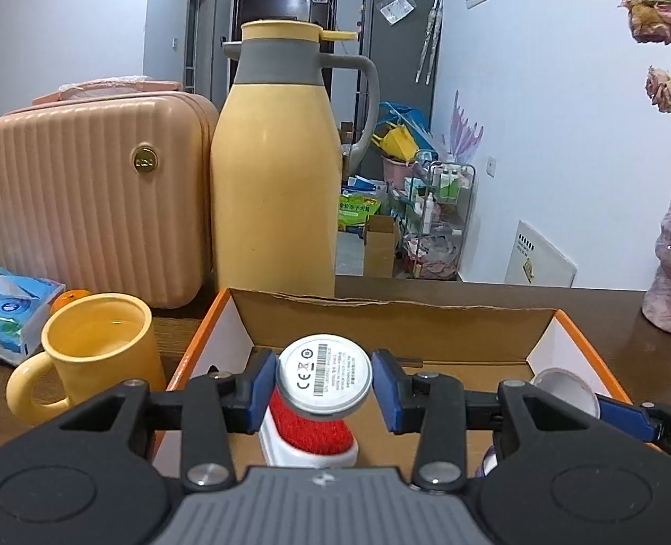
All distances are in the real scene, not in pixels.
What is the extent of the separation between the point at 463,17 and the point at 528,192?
4.406 feet

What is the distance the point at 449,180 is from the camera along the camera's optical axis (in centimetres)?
179.1

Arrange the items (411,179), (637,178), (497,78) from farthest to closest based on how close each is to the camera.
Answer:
(411,179) → (497,78) → (637,178)

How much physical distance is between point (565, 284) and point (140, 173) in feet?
3.846

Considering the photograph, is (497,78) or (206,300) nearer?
(206,300)

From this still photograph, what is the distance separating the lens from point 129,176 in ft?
1.113

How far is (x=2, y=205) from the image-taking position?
0.334m

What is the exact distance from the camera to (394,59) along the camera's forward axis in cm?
254.0

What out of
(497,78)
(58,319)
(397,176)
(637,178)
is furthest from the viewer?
(397,176)

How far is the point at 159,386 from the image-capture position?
0.977 feet

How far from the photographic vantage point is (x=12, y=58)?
6.235ft

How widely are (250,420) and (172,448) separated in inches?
5.53

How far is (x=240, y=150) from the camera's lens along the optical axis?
348 mm

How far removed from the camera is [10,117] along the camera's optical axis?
0.301 m

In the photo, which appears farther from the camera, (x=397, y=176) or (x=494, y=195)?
(x=397, y=176)

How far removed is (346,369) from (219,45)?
170.94 inches

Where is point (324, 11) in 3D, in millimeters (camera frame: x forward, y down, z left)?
(3679, -2857, 109)

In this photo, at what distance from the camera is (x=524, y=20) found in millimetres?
1242

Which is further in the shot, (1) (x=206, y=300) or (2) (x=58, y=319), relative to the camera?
(1) (x=206, y=300)

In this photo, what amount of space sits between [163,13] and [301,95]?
2740 mm

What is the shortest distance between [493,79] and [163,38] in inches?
87.38

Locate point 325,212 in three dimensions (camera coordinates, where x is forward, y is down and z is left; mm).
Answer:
(400, -61, 10)

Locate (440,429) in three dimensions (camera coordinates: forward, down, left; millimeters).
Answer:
(77, 33, -22)
